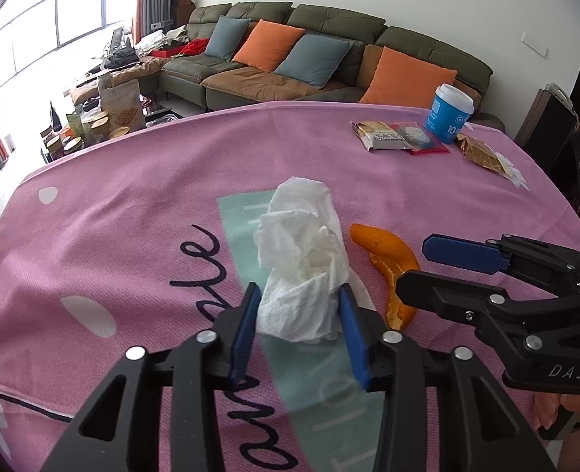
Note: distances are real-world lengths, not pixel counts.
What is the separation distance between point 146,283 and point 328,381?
106 millimetres

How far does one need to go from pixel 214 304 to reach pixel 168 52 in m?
2.475

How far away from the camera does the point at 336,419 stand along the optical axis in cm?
8.8

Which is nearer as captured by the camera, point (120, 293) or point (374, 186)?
point (120, 293)

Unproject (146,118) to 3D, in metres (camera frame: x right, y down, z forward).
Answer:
(-0.593, -0.471, 0.792)

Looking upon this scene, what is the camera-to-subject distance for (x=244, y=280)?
0.127 meters

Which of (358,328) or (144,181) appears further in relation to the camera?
(144,181)

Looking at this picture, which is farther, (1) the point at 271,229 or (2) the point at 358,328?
(1) the point at 271,229

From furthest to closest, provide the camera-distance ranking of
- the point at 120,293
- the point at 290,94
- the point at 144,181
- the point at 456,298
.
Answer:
the point at 290,94
the point at 144,181
the point at 120,293
the point at 456,298

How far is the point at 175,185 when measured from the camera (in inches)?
6.41

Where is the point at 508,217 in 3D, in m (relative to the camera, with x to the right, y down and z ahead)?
(0.242, -0.018, 0.191)

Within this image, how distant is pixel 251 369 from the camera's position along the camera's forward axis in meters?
0.100

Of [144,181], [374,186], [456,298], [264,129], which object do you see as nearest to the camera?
[456,298]

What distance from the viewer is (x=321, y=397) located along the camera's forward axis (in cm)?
9.4

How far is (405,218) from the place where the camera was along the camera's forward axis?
16.7 centimetres

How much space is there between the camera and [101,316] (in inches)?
3.81

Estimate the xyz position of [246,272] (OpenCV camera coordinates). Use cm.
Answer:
(-2.4, 1.9, 13.0)

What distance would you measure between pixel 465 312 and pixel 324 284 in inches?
2.39

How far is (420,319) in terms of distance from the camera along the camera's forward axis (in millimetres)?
121

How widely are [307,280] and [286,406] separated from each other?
0.194 ft

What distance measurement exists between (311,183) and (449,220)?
0.124 m

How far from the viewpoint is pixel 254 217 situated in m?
0.154

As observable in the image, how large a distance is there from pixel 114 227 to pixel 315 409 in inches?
6.24
